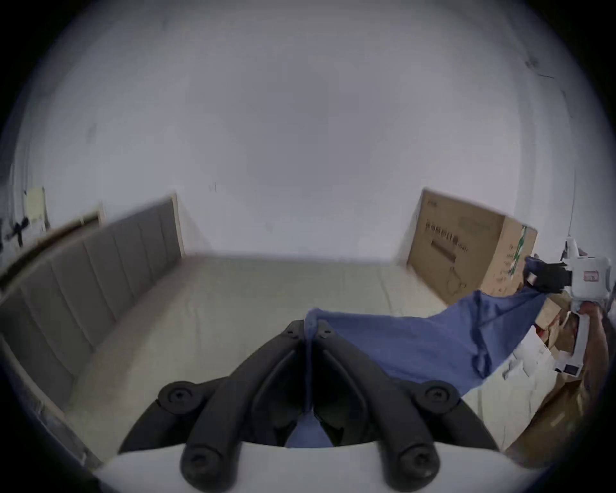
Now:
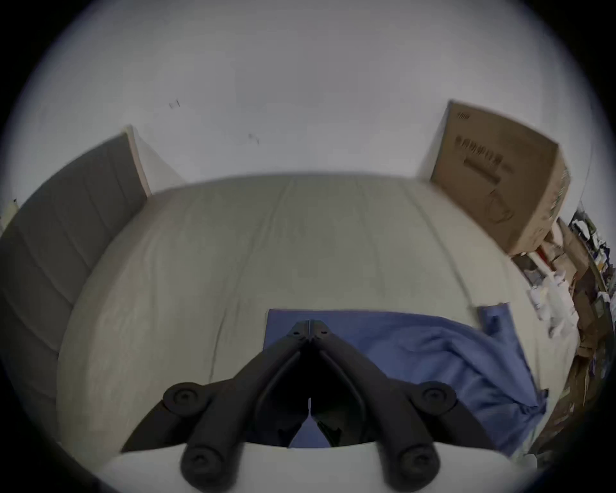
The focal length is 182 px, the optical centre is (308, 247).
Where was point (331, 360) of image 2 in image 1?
on the gripper
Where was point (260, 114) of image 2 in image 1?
[276, 212]
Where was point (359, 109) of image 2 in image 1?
[346, 211]
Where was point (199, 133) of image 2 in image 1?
[232, 217]
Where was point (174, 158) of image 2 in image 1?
[210, 230]
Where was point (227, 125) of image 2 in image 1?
[253, 216]
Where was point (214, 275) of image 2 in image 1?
[241, 320]
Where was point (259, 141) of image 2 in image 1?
[274, 231]
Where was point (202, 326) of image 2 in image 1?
[232, 344]
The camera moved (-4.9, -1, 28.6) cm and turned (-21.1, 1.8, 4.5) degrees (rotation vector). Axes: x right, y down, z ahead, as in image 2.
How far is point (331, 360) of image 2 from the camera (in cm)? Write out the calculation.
Same point in image 1: it moves with the camera, so can't triangulate
Depth ≈ 7.2 cm
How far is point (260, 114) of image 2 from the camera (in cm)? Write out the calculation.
Same point in image 1: (276, 212)
Lens distortion: too large to triangulate
Depth ≈ 57.0 cm
